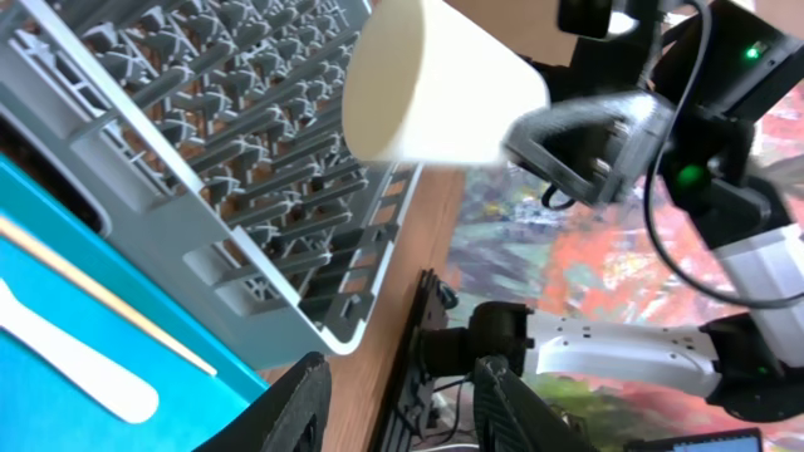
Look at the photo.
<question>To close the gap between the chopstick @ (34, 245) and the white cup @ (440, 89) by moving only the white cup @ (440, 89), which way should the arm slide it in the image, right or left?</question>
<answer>left</answer>
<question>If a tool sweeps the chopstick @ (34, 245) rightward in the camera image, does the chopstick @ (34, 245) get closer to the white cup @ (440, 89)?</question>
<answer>yes</answer>
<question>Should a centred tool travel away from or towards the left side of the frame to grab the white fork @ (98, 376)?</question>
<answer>towards</answer>
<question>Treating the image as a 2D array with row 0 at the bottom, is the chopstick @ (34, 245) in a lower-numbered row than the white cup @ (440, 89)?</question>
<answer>yes</answer>
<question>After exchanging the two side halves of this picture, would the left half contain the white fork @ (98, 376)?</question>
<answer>no</answer>
